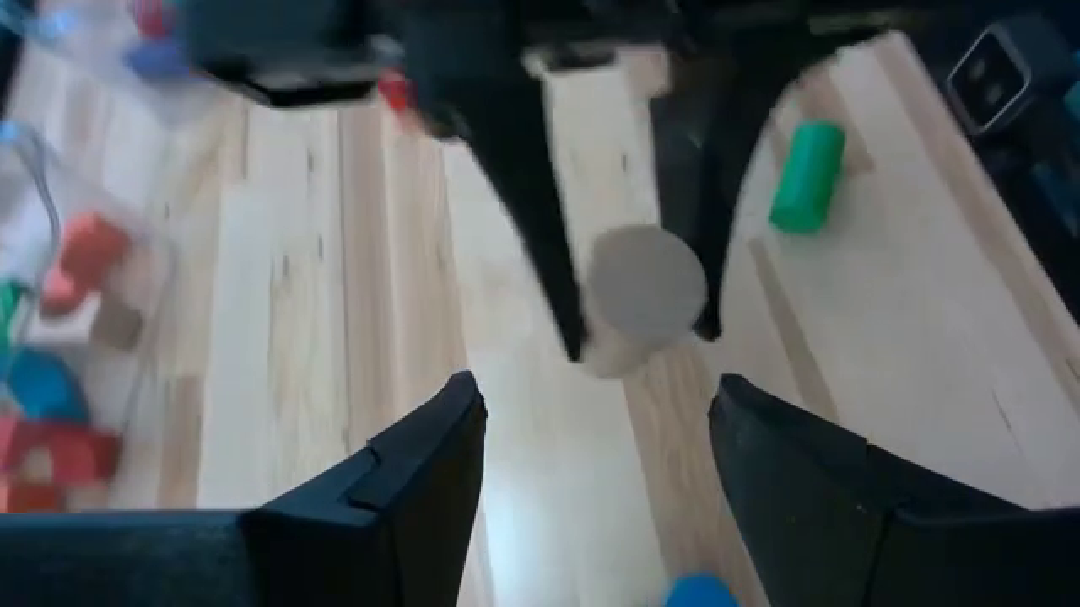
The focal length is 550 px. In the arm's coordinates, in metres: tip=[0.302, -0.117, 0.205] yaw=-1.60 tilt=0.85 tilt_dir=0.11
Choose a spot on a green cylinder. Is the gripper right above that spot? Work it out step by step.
Green cylinder: pixel (800, 201)
Spot straight below the gripper: (629, 521)
Offset right in the picture: about 0.106 m
Offset up in the picture: about 0.157 m
Picture right, in the arm's axes = (cos(yaw), sin(yaw)) = (cos(-1.60), sin(-1.60)) = (-0.029, -1.000)
Picture up, in the arm's axes = (-sin(yaw), cos(yaw)) = (1.000, -0.029)
Move = offset right * picture right + offset up * picture up = 0.106 * (-0.029, -1.000) + 0.157 * (1.000, -0.029) = (0.154, -0.111) m
Goal = tip + move = (0.302, -0.117) + (0.154, -0.111) = (0.456, -0.228) m
Distance to move = sqrt(0.154^2 + (-0.111)^2) = 0.190 m
Lined up (within 0.02 m)? 0.190 >= 0.02, so no
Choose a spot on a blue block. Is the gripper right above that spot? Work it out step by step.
Blue block: pixel (43, 385)
Spot straight below the gripper: (629, 521)
Offset right in the picture: about -0.363 m
Offset up in the picture: about 0.086 m
Picture right, in the arm's axes = (cos(yaw), sin(yaw)) = (cos(-1.60), sin(-1.60)) = (-0.029, -1.000)
Picture up, in the arm's axes = (-sin(yaw), cos(yaw)) = (1.000, -0.029)
Move = offset right * picture right + offset up * picture up = -0.363 * (-0.029, -1.000) + 0.086 * (1.000, -0.029) = (0.097, 0.361) m
Goal = tip + move = (0.302, -0.117) + (0.097, 0.361) = (0.399, 0.244) m
Distance to move = sqrt(0.097^2 + 0.361^2) = 0.374 m
Lined up (within 0.02 m)? 0.374 >= 0.02, so no
